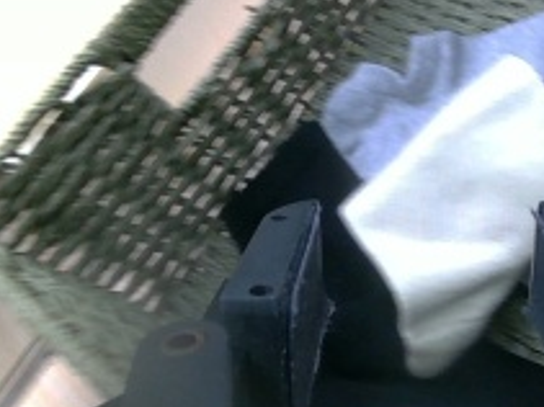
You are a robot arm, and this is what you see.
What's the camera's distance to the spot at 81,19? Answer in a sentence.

The spot at 81,19 sits 47.2 cm from the camera.

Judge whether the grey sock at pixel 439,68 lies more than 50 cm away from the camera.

No.

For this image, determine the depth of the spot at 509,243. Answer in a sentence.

The distance from the camera to the spot at 509,243 comes out to 16.2 cm.

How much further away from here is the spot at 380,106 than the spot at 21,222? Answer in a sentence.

The spot at 380,106 sits deeper in the scene than the spot at 21,222, by 4.2 cm.

